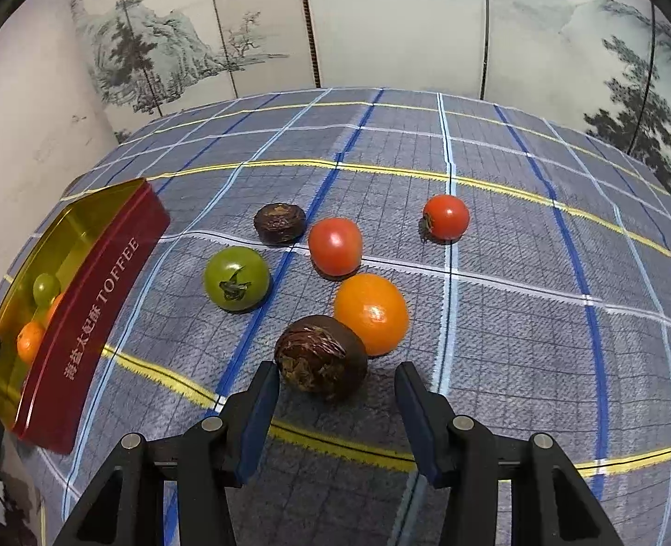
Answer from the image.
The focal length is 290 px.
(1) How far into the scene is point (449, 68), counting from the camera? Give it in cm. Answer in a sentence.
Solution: The range from the camera to point (449, 68) is 60.6 cm.
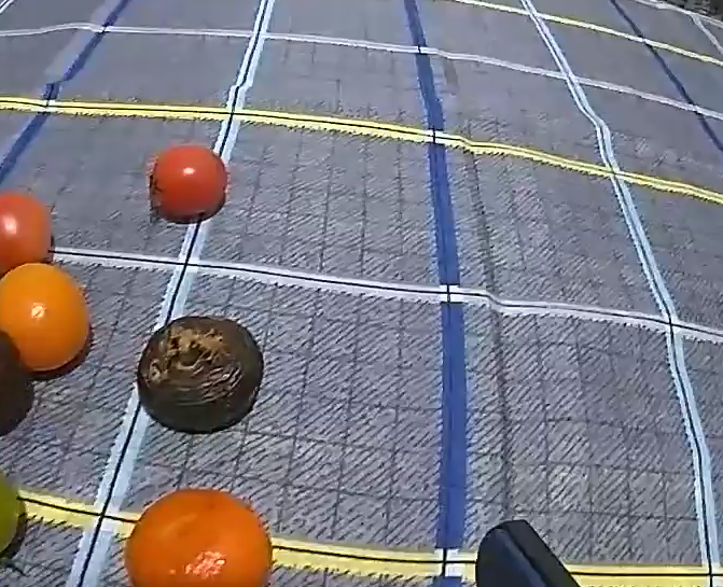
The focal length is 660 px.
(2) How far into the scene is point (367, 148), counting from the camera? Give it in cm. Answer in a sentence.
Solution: The range from the camera to point (367, 148) is 32.2 cm.
